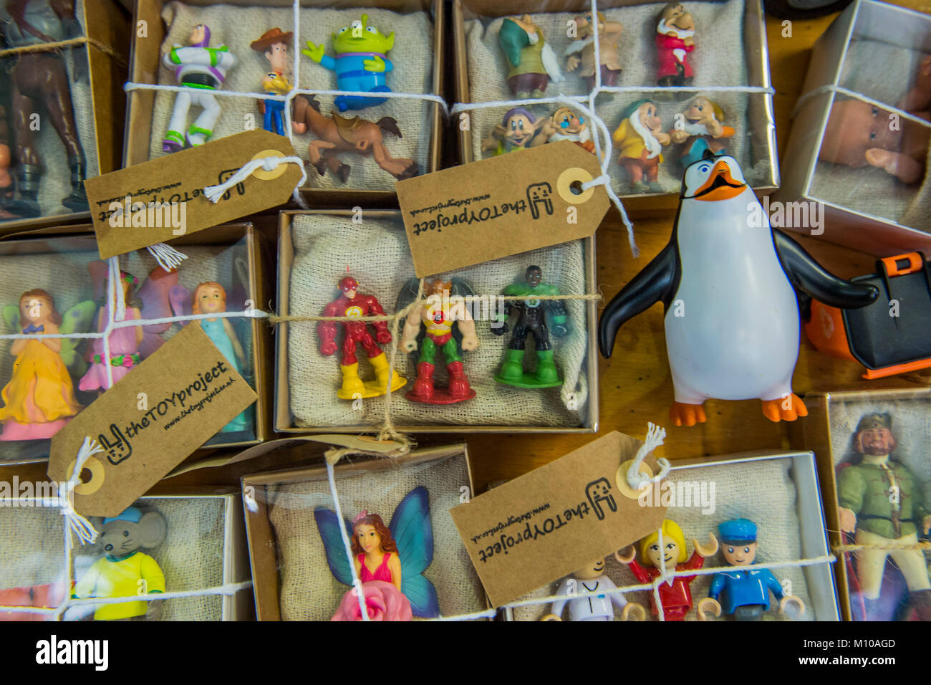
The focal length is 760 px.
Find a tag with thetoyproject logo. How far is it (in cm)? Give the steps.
Location: (556, 518)
Opposite edges: (472, 561), (654, 468)
Size in the image = sqrt((654 - 472)**2 + (561 - 468)**2) = 204 px
Real size ~ 8.5 cm
Distance = focal length * real size / size in the image = 760 * 8.5 / 204 = 31.7 cm
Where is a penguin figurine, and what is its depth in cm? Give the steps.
Location: (727, 297)
Opposite edges: (707, 151), (741, 397)
Size in the image = sqrt((741 - 707)**2 + (397 - 151)**2) = 248 px
Real size ~ 10.7 cm
Distance = focal length * real size / size in the image = 760 * 10.7 / 248 = 32.8 cm
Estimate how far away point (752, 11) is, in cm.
35.6
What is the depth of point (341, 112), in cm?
36.8
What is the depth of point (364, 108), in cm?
36.7
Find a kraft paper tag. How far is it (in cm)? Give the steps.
Location: (182, 191)
Opposite edges: (93, 221), (292, 154)
Size in the image = sqrt((292 - 93)**2 + (221 - 154)**2) = 210 px
Real size ~ 9.2 cm
Distance = focal length * real size / size in the image = 760 * 9.2 / 210 = 33.3 cm
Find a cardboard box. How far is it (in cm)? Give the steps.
Location: (750, 506)
Opposite edges: (505, 610), (820, 509)
Size in the image = sqrt((820 - 505)**2 + (610 - 509)**2) = 331 px
Real size ~ 15.5 cm
Distance = focal length * real size / size in the image = 760 * 15.5 / 331 = 35.6 cm
